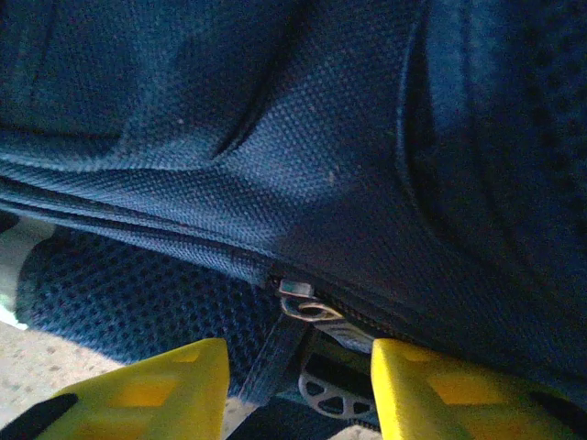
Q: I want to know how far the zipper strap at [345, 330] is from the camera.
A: ~8.2 cm.
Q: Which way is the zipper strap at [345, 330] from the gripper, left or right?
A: Right.
